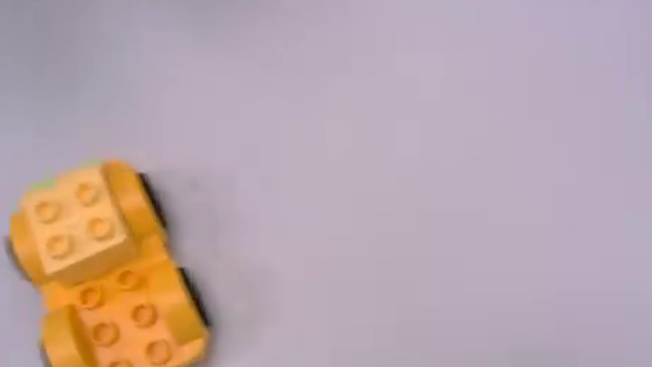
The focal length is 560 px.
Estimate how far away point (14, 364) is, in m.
0.23
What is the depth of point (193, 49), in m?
0.29
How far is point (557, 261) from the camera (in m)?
0.25
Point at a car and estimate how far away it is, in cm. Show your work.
Pixel: (105, 283)
Opposite edges: (43, 307), (171, 253)
Span in the image = √((171 − 43)² + (307 − 253)²) = 139 px
Actual span ≈ 5.4 cm
Depth = focal length × actual span ÷ span in the image = 560 × 5.4 ÷ 139 = 21.8 cm
